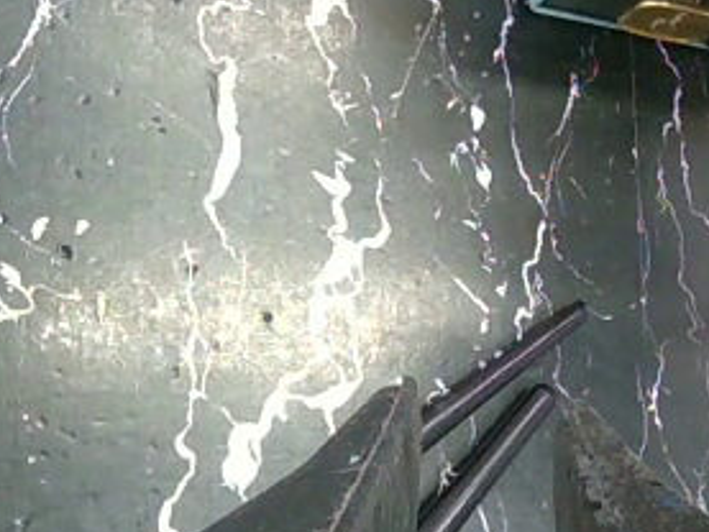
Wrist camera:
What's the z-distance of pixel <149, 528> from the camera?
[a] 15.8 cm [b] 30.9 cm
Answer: b
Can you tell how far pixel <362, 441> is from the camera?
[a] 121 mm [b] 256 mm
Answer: a
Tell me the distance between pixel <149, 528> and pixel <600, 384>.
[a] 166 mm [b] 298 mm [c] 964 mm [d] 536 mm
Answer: a
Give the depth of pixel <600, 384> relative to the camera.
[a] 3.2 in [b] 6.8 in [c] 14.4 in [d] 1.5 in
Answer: c
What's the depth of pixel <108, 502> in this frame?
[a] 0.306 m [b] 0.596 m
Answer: a
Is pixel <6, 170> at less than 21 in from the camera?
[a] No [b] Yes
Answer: b
